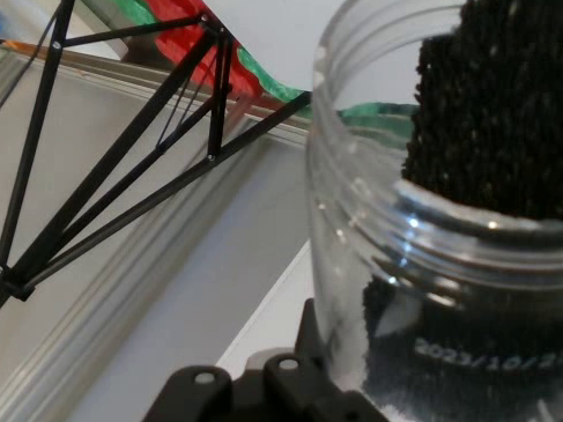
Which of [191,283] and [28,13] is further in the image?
[28,13]

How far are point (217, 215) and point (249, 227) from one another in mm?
88

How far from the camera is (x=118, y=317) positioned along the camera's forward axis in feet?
3.71

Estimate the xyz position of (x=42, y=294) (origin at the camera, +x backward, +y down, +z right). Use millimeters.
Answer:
(-1299, 153, -438)

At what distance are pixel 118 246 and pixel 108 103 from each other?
0.60m

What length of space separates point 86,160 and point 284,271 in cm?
79.0

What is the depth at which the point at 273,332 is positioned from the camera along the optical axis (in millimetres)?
892

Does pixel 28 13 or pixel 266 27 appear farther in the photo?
pixel 28 13

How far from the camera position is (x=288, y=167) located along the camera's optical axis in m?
1.11

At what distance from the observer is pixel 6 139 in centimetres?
190.9

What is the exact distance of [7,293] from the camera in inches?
31.24

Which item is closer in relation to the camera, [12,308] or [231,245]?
[231,245]

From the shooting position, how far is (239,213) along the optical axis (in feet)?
3.63

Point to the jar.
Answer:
(481, 221)

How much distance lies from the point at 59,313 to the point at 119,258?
0.15 metres

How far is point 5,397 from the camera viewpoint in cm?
113.7

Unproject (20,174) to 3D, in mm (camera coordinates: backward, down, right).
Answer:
(-872, -46, -321)

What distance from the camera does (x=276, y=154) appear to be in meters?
1.15
